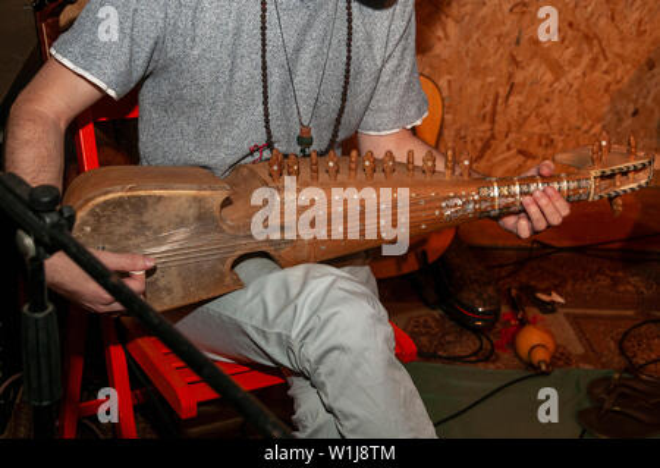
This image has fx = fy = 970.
the red chair at <137, 339> est. width: 0.49 m
distance between the rebab stringed instrument at <302, 210> and the red chair at <137, 339>: 0.35 m
object length the rebab stringed instrument at <302, 210>: 0.86 m
lens-to-red chair at <137, 339> distance: 1.54 m
camera range to the rebab stringed instrument at <302, 210>: 1.44 m
